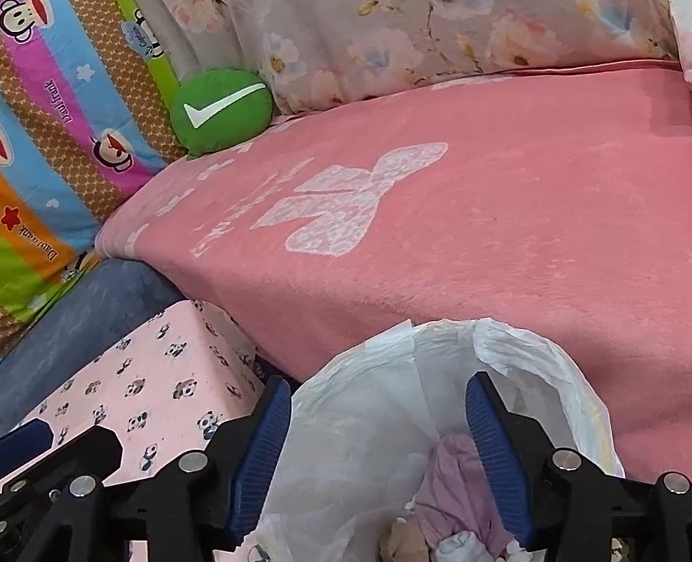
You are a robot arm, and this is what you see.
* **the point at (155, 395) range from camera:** 16.4 inches.
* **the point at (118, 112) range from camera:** 39.7 inches.
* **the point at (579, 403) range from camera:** 8.1 inches.
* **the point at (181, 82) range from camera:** 46.3 inches.
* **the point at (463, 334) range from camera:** 11.8 inches.
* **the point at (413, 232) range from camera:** 15.6 inches.
